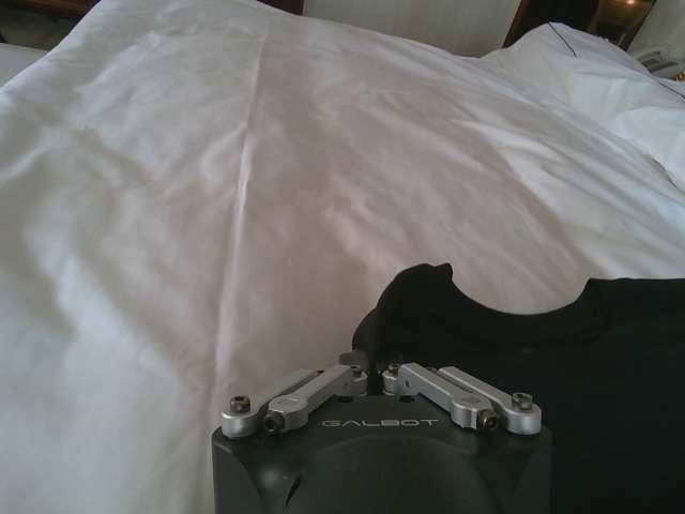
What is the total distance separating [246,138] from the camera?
18.78 inches

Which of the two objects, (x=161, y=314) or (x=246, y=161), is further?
(x=246, y=161)

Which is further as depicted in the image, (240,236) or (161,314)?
(240,236)

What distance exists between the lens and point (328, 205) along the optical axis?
42.4cm

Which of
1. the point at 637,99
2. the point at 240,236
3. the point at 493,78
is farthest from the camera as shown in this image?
the point at 493,78

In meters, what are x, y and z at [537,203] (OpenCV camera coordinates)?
(0.245, -0.075, 0.532)

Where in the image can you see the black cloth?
(514, 353)

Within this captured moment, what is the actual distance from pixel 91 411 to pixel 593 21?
251.8cm

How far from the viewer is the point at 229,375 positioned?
245 millimetres

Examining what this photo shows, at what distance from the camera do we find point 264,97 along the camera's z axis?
578 millimetres

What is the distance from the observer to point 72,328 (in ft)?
0.838

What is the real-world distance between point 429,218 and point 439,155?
172 millimetres

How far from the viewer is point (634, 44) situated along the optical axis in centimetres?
206.7

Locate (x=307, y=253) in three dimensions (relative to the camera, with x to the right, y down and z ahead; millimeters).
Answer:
(-31, -8, 354)

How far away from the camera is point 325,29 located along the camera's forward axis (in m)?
1.023

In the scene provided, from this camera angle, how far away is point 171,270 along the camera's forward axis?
0.981ft

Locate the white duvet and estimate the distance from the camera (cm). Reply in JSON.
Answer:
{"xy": [215, 215], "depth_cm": 36.1}

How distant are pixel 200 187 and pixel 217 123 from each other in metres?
0.137

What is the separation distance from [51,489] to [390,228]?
317mm
